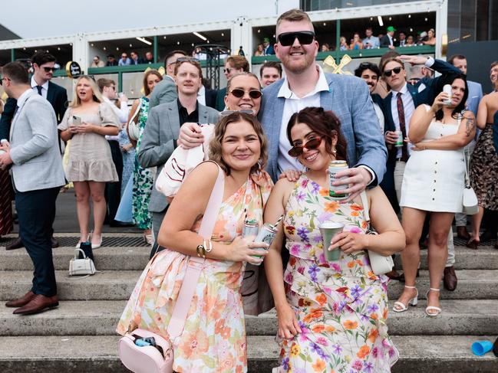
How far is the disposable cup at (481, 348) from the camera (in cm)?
355.1
